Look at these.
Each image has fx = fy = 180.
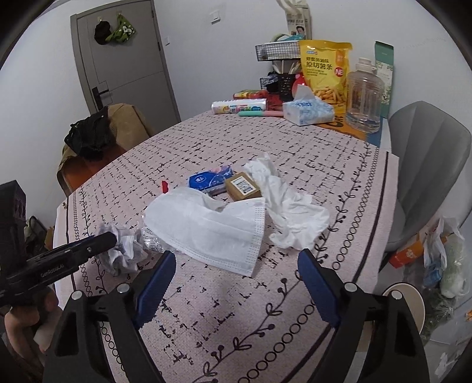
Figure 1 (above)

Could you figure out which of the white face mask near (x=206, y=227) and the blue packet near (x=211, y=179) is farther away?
blue packet
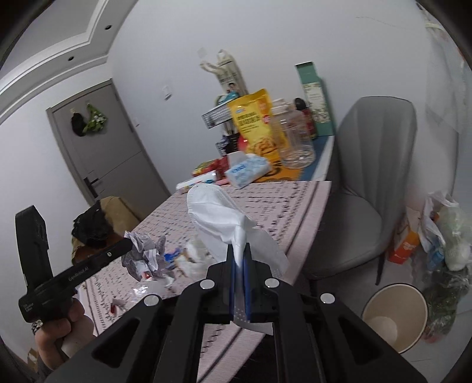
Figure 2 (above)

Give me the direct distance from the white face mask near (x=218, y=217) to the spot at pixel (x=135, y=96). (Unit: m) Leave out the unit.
1.898
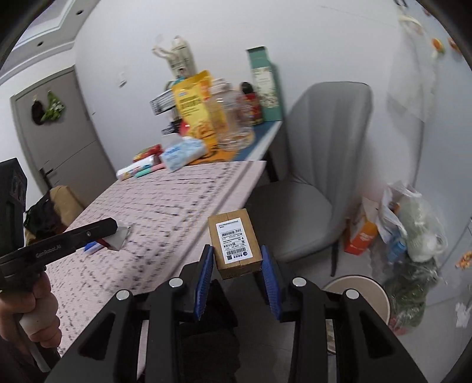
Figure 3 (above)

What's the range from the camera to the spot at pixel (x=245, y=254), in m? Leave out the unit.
0.114
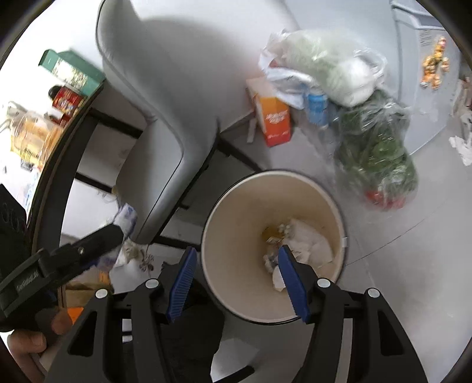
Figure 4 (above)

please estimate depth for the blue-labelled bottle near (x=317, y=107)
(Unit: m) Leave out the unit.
0.409
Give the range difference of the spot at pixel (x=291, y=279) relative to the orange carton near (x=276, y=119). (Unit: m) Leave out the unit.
-0.558
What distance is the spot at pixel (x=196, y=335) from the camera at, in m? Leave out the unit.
0.424
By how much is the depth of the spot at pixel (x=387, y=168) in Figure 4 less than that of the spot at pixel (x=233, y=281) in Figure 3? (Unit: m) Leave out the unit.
0.641
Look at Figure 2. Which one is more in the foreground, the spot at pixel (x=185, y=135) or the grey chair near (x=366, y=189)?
grey chair near (x=366, y=189)
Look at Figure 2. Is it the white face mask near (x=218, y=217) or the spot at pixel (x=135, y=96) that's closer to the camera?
white face mask near (x=218, y=217)
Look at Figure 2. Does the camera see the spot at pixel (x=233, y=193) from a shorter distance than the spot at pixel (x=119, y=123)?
yes
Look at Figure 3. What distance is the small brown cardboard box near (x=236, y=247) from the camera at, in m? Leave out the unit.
0.119
